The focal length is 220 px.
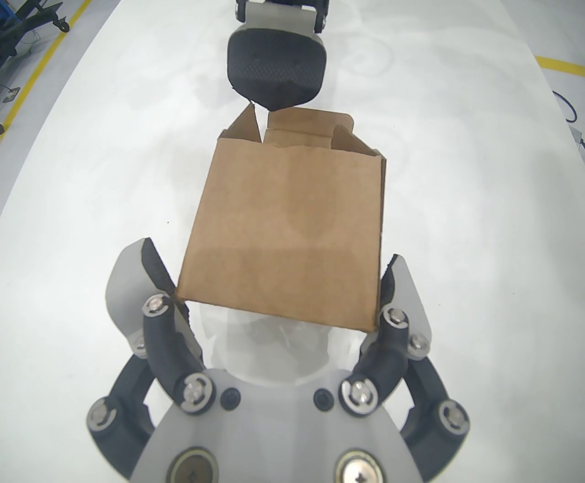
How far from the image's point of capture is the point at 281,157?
0.105 metres

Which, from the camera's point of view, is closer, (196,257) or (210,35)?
(196,257)

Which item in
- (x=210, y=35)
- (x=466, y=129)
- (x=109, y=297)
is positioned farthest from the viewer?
(x=210, y=35)

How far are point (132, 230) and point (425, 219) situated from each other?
9.70 inches

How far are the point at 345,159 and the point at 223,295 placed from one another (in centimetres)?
8.2

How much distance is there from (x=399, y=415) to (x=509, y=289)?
12.7 centimetres

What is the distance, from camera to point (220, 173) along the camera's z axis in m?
0.106

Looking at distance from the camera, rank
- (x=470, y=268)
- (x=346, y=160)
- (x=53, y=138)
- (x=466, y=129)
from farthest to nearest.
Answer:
(x=53, y=138), (x=466, y=129), (x=470, y=268), (x=346, y=160)

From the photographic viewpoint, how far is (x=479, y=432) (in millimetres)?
129

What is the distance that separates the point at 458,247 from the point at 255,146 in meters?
0.172

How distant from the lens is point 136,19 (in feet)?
0.904

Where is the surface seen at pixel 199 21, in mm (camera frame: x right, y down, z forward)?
(-103, -290, 263)

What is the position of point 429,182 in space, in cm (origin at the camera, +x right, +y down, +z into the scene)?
(13.0, -5.5, 18.5)

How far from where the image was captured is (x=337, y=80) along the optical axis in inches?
8.77

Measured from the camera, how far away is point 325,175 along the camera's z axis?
10.0 cm

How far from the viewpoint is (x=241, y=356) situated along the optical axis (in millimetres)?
153

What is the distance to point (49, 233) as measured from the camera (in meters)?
0.188

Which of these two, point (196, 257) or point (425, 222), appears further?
point (425, 222)

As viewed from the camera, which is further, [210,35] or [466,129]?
[210,35]

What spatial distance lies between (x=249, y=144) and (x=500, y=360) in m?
0.219

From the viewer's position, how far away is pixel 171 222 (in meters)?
0.185

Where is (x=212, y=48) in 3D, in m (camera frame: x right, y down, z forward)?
(-0.079, -0.232, 0.246)
